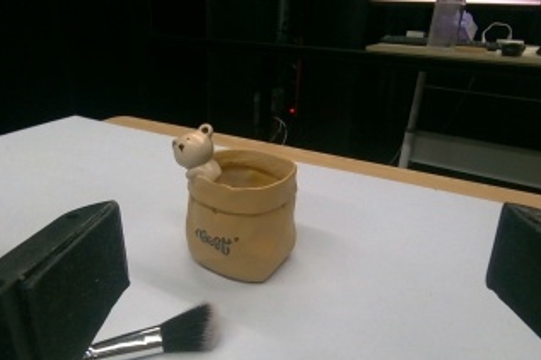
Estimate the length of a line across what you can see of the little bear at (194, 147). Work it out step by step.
True size ≈ 2.9 cm
Edges: (191, 131), (200, 175)
Size in the image = √((200 − 191)² + (175 − 131)²) = 45 px
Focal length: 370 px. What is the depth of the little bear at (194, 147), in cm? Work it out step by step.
Depth = focal length × true size ÷ size in the image = 370 × 2.9 ÷ 45 = 23.8 cm
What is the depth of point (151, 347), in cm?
21.1
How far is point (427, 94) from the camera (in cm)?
160.3
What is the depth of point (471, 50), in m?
1.125
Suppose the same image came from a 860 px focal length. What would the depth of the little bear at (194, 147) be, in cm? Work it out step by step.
Depth = focal length × true size ÷ size in the image = 860 × 2.9 ÷ 45 = 55.4 cm
